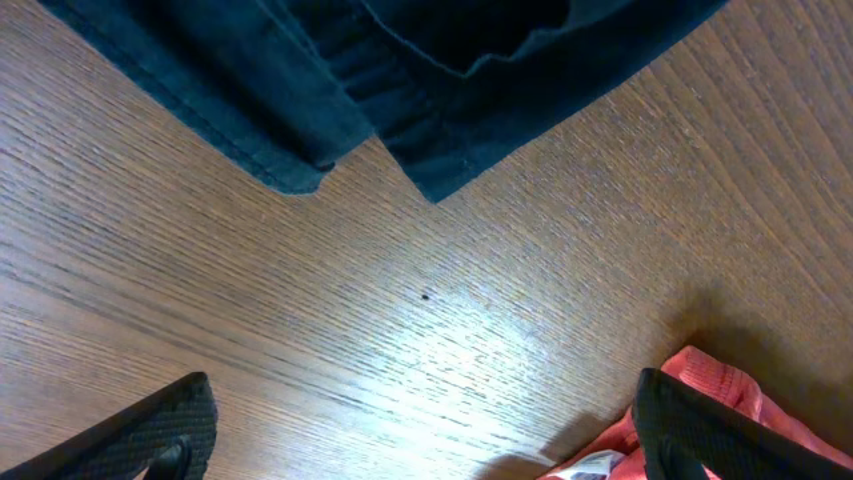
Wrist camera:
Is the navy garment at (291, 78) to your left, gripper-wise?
yes
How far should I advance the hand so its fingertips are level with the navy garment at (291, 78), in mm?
25
